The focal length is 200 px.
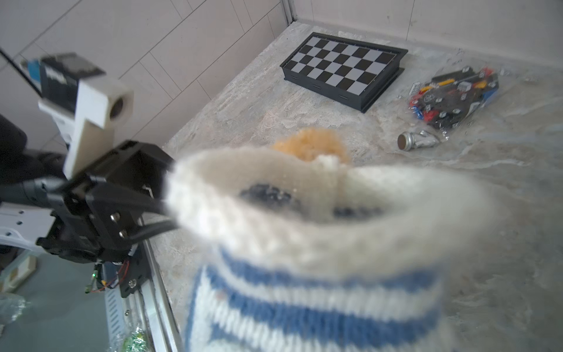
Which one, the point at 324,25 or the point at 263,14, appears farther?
the point at 263,14

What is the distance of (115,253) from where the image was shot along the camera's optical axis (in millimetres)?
427

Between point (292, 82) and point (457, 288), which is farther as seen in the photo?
point (292, 82)

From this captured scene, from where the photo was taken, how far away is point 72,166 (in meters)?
0.162

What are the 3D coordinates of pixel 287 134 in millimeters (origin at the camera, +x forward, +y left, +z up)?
(449, -36, 116)

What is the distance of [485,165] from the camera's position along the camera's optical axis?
285mm

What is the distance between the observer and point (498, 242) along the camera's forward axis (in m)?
0.246

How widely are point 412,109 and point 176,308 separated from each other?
54.7 centimetres

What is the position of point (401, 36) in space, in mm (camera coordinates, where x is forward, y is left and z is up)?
(464, -305, 337)

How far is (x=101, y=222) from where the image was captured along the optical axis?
0.171 m

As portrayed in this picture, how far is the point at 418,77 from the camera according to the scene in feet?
1.269

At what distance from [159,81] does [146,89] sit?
0.043m

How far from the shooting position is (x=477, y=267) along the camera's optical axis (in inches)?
9.57

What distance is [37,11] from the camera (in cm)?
41.1

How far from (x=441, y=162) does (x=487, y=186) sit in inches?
2.34

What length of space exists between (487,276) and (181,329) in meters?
0.452

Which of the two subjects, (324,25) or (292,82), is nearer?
(292,82)
